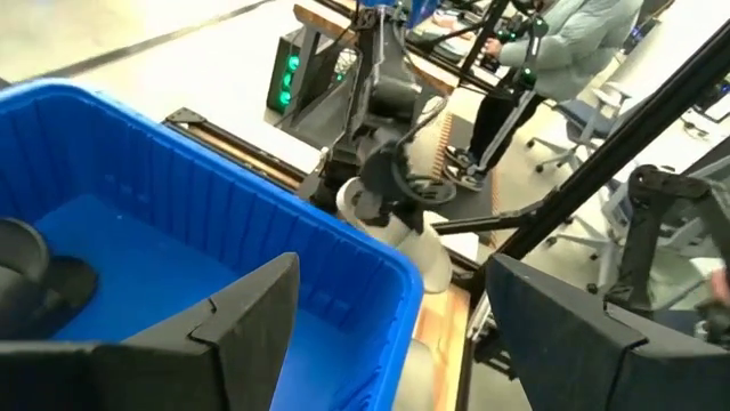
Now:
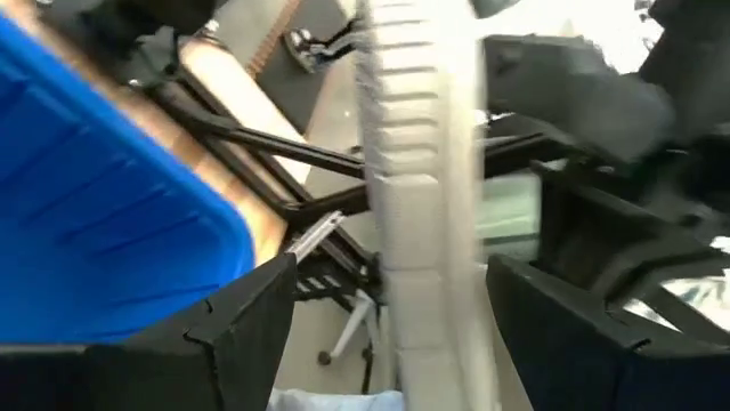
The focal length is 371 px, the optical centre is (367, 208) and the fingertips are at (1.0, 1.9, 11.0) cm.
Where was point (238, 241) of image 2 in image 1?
[407, 274]
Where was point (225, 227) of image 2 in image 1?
[397, 265]
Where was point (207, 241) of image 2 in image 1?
[390, 282]
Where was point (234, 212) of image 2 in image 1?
[400, 253]
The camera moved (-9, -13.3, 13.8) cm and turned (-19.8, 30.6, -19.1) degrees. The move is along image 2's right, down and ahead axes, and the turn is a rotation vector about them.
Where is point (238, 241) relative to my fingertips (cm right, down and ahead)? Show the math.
In image 1: (407, 274)
Lens distortion: small
Without the rotation = (407, 274) rotated by (19.8, -30.6, 19.1) degrees = (196, 118)
Disparity in y = 118 - 241 = -123 px
Pixels from centre = 118 - 208 = -90 px
Depth = (focal length * move down - pixels from centre * move ahead) / disparity = (371 * (-13.3) - (-90) * 13.8) / (-123) = (-4934.3 - (-1242)) / (-123) = -3692.3 / (-123) = 30.0 cm
Right of the camera = (x - centre x) * depth / focal length = (238 - 367) * 30.0 / 371 = -10.4 cm
Down from the camera = (y - centre y) * depth / focal length = (241 - 208) * 30.0 / 371 = 2.7 cm
Offset = (right, down, depth) - fingertips = (-10.4, 2.7, 30.0) - (1.0, 1.9, 11.0) = (-11.4, 0.8, 19.0) cm
Is that point where the fingertips would close? no
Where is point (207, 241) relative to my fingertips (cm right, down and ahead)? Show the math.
In image 1: (390, 282)
Lens distortion: small
Without the rotation = (390, 282) rotated by (19.8, -30.6, 19.1) degrees = (173, 120)
Disparity in y = 120 - 241 = -121 px
Pixels from centre = 120 - 208 = -88 px
Depth = (focal length * move down - pixels from centre * move ahead) / disparity = (371 * (-13.3) - (-88) * 13.8) / (-121) = (-4934.3 - (-1214.4)) / (-121) = -3719.9 / (-121) = 30.7 cm
Right of the camera = (x - centre x) * depth / focal length = (207 - 367) * 30.7 / 371 = -13.2 cm
Down from the camera = (y - centre y) * depth / focal length = (241 - 208) * 30.7 / 371 = 2.7 cm
Offset = (right, down, depth) - fingertips = (-13.2, 2.7, 30.7) - (1.0, 1.9, 11.0) = (-14.2, 0.8, 19.7) cm
Is that point where the fingertips would close? no
